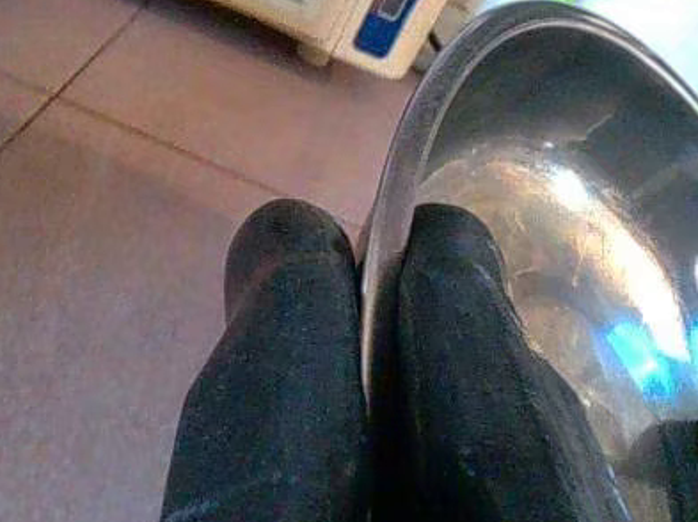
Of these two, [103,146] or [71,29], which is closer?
[103,146]

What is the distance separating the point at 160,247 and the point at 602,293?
12.3 centimetres

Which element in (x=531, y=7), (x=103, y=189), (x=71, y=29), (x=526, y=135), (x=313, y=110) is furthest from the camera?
(x=313, y=110)

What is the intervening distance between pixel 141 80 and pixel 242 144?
4.9 centimetres

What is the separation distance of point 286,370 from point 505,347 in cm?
2.1

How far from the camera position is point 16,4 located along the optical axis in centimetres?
27.0

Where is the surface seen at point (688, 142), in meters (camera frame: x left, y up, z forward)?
(-0.086, 0.030, 0.183)

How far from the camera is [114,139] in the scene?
0.24 meters

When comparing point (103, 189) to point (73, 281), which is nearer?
point (73, 281)

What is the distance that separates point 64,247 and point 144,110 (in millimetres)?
87

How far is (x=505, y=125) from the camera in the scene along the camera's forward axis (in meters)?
0.16

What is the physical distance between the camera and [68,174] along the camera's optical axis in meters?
0.21

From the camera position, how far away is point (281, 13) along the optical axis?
31.5 centimetres

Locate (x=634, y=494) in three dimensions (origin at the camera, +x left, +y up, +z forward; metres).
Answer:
(-0.064, -0.052, 0.165)

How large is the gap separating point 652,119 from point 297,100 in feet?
0.60

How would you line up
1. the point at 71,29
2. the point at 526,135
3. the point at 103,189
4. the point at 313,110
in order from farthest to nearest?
the point at 313,110
the point at 71,29
the point at 103,189
the point at 526,135

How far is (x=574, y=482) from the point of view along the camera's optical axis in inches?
2.34

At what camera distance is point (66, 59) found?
259 millimetres

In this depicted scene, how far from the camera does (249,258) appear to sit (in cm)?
8.8

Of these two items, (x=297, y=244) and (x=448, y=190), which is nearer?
(x=297, y=244)

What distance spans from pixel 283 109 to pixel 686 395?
19.6cm

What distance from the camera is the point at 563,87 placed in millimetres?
162

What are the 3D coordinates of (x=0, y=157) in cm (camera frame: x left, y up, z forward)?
(10.4, 3.1, 20.5)
